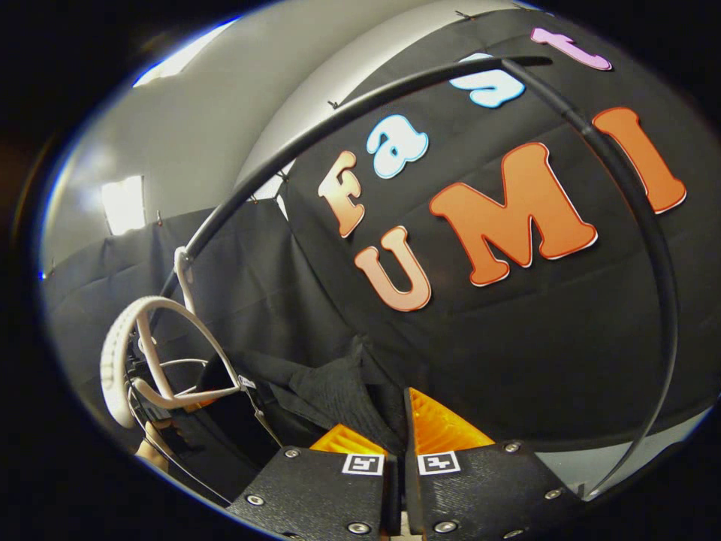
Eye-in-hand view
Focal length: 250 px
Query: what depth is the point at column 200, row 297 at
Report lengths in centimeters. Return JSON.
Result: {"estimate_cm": 88.9}
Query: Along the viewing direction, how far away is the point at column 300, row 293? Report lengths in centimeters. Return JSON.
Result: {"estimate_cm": 116.7}
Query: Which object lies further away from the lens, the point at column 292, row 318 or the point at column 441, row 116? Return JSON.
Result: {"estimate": "point at column 292, row 318"}
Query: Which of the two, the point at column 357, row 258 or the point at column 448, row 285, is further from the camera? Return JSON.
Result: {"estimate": "point at column 357, row 258"}
